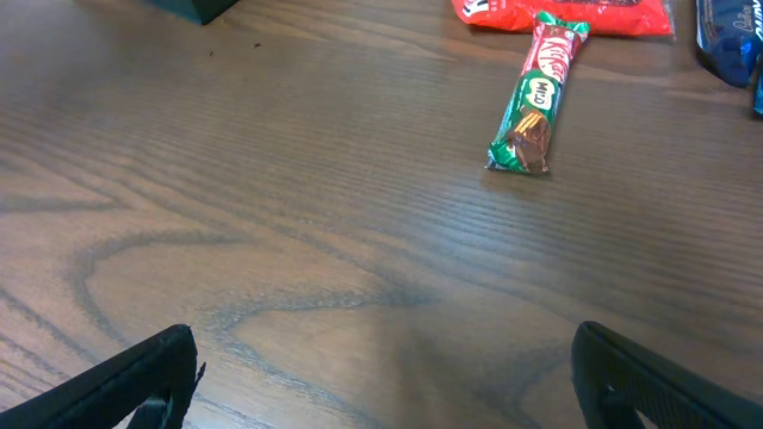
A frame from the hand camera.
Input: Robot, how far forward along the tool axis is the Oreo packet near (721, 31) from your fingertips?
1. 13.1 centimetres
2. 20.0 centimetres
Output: 2
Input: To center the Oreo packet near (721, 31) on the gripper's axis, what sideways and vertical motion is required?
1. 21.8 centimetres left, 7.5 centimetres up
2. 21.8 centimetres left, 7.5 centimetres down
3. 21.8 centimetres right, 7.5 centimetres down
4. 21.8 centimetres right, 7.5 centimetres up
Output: 4
